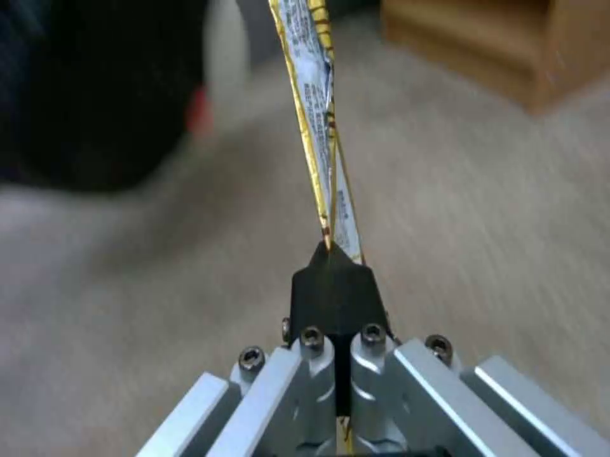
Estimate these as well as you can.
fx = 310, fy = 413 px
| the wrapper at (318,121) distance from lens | 14.1 cm |
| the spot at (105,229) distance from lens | 52.3 cm |
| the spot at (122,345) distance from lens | 36.5 cm |
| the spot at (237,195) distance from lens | 52.6 cm |
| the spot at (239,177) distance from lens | 56.0 cm |
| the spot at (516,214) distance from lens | 40.2 cm |
